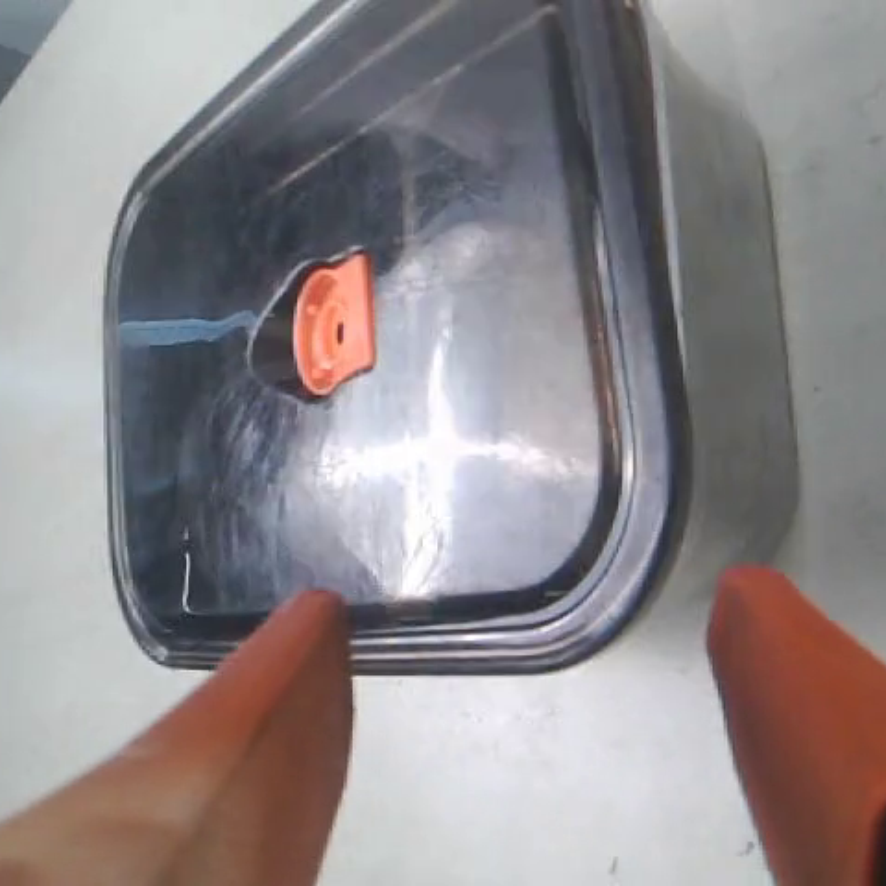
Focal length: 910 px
Query: How far away from the fingertips is the lid?
A) 5.2 centimeters B) 2.6 centimeters C) 10.4 centimeters D) 20.6 centimeters
Result: C) 10.4 centimeters
